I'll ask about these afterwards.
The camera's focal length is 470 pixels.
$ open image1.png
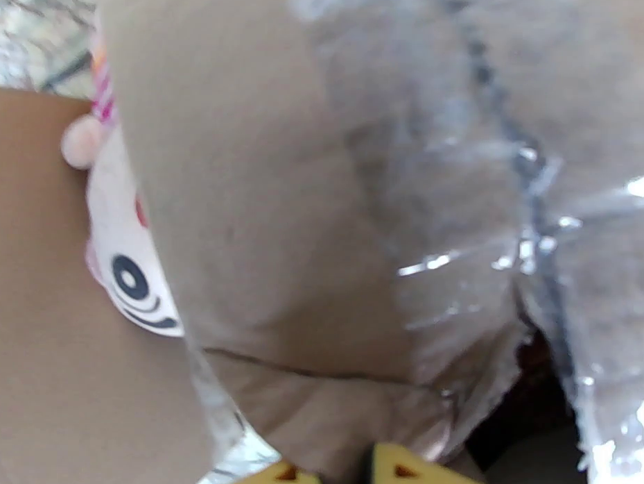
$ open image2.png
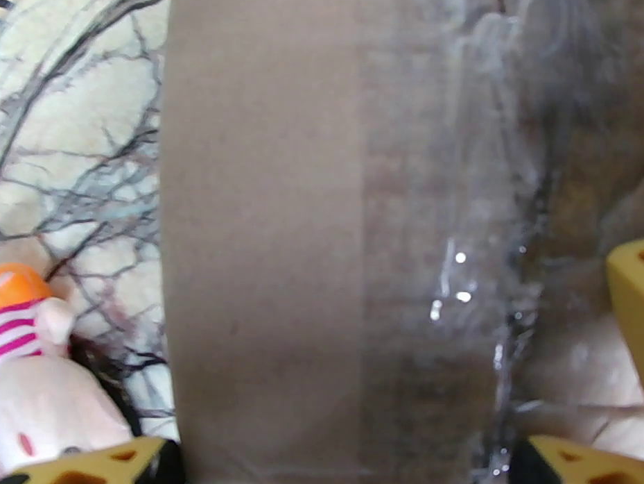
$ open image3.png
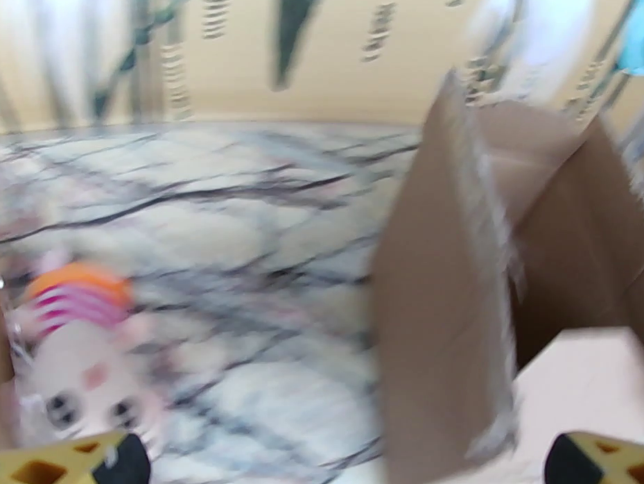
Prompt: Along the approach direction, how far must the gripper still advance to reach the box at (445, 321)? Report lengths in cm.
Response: 14.4 cm more.

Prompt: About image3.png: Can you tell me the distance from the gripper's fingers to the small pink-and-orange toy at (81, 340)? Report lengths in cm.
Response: roughly 24.1 cm

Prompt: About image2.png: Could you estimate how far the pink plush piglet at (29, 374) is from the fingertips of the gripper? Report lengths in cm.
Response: Around 21.6 cm, I'd say.

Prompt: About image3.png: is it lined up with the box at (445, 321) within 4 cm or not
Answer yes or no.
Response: no

